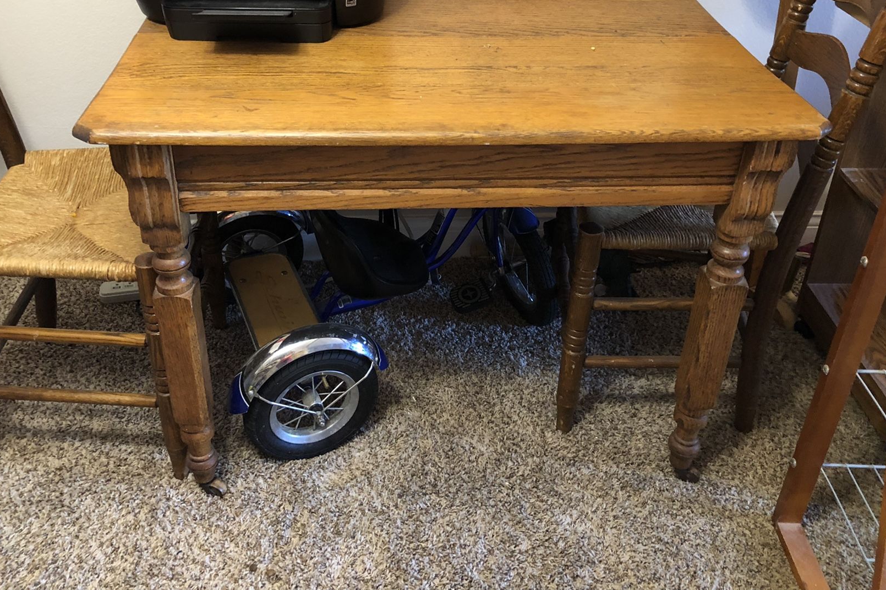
> How far is it from the oak table at pixel <460, 137> over to the wooden table top at pixel <464, 73> in centimeters?
approximately 19 centimetres
